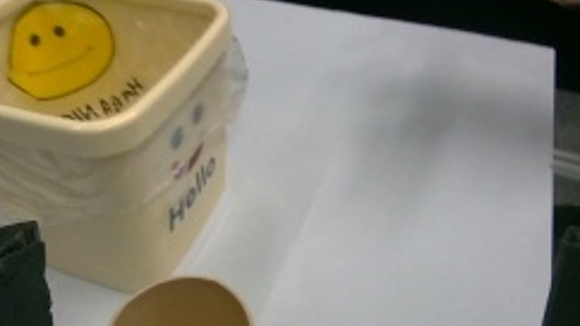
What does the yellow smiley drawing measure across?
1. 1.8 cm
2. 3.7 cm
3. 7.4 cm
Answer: 3. 7.4 cm
